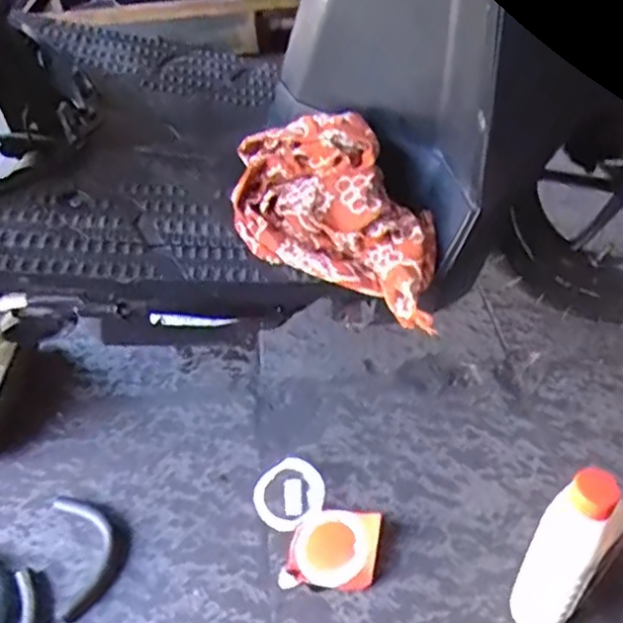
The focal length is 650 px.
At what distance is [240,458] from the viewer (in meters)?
0.70

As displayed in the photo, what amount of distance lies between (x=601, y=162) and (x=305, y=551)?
1.642 ft

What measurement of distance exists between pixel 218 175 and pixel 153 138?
0.258ft

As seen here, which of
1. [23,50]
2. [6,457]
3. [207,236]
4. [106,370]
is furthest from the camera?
[106,370]

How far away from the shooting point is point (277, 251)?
0.48 meters

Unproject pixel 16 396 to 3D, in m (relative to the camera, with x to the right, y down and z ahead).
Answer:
(-0.346, 0.099, 0.764)

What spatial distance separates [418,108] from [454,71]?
0.142 feet

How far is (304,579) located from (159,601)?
0.438 ft

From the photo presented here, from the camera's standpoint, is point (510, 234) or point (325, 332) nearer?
point (510, 234)

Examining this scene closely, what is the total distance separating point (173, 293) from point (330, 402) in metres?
0.33

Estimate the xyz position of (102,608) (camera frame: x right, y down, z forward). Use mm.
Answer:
(-191, 271, 595)

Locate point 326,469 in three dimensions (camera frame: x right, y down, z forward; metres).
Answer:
(0.016, 0.166, 0.686)

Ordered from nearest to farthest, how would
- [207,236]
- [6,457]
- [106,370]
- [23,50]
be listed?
[207,236]
[23,50]
[6,457]
[106,370]

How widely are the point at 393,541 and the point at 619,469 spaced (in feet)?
0.79

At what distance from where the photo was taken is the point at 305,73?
1.768ft

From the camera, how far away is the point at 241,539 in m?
0.64

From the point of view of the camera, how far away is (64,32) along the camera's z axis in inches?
26.82

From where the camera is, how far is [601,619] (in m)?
0.56

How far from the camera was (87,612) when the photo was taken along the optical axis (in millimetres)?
592

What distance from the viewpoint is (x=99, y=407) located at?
30.06 inches

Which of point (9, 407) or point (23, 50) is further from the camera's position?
point (9, 407)

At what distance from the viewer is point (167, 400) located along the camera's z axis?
764 millimetres

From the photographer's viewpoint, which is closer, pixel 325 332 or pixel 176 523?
pixel 176 523
